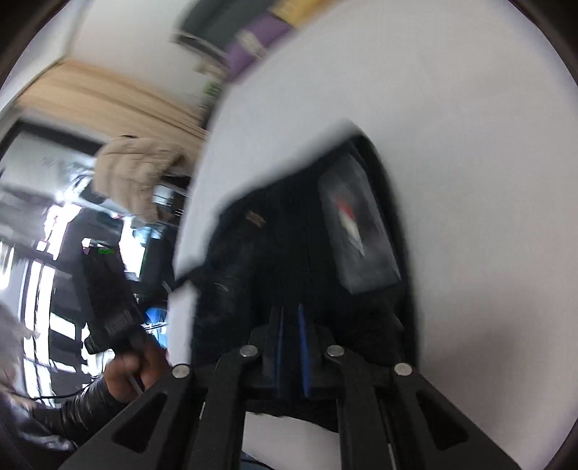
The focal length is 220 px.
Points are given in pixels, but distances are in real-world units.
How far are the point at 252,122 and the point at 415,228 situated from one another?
0.456m

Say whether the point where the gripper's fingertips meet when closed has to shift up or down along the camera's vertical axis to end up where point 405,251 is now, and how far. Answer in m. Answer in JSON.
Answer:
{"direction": "up", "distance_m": 0.036}

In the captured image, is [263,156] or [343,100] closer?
[343,100]

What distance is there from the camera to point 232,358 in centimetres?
7.5

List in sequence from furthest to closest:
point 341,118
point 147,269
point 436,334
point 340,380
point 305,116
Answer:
point 147,269 → point 305,116 → point 341,118 → point 436,334 → point 340,380

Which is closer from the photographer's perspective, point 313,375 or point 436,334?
point 313,375

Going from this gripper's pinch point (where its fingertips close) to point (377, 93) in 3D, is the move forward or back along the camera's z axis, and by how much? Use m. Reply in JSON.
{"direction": "forward", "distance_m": 0.067}

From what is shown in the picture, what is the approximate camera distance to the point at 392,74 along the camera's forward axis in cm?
18.5

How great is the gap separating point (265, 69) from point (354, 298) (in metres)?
0.829

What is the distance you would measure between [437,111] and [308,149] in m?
0.162

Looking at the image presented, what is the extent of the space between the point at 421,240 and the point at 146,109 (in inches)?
77.51

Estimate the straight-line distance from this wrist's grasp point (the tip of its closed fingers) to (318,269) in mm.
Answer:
49

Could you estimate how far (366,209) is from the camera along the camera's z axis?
153 millimetres

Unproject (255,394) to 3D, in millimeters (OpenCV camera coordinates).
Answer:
(-12, 50, 65)

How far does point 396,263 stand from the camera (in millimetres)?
130

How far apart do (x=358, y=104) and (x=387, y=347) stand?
0.825 feet

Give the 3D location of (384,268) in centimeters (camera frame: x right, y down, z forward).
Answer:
(6.1, 1.1, 13.4)

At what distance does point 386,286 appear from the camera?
0.129m

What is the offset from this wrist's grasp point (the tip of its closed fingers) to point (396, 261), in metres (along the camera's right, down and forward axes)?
(0.068, -0.030, 0.002)

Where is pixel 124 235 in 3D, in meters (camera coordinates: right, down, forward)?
(-1.876, -0.175, 2.028)

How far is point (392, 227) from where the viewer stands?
14.3 cm

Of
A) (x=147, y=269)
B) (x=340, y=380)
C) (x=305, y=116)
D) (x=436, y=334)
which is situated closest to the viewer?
(x=340, y=380)

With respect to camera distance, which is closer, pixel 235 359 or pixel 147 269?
pixel 235 359

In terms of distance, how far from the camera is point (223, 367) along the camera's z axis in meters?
0.069

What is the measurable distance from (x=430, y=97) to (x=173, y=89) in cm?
219.3

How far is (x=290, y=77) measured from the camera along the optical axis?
40.0 centimetres

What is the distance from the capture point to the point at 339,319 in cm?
14.0
